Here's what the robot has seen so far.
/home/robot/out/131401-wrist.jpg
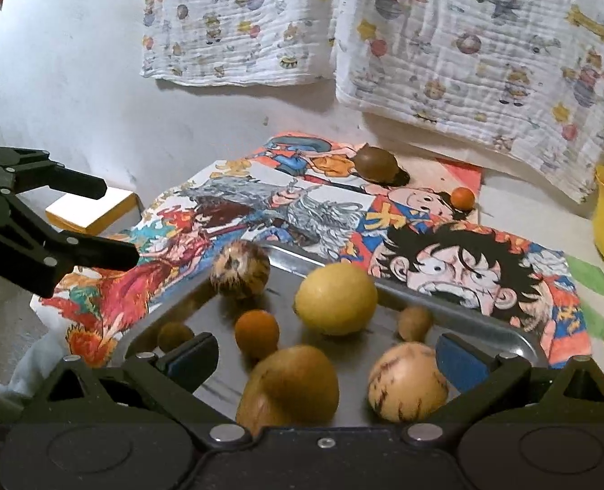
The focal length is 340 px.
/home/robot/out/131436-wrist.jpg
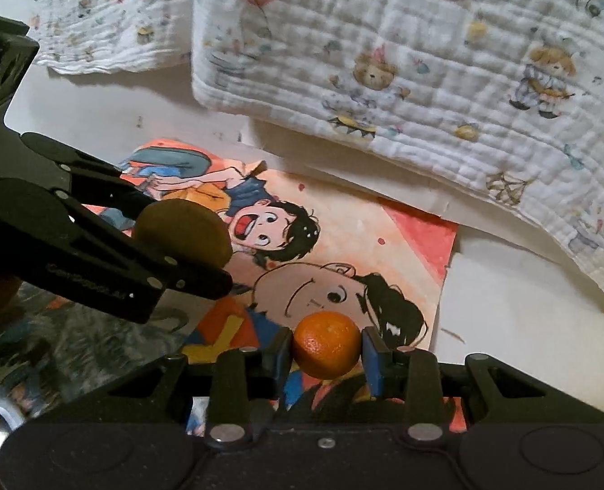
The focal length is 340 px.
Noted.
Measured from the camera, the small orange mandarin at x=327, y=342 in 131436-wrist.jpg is 134 mm away.
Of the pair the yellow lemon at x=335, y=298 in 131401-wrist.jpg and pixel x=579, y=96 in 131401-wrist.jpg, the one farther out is pixel x=579, y=96 in 131401-wrist.jpg.
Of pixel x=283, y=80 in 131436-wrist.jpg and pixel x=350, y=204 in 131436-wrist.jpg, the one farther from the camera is pixel x=350, y=204 in 131436-wrist.jpg.
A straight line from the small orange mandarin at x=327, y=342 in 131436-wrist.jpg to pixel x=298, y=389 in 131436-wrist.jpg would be 63 mm long.
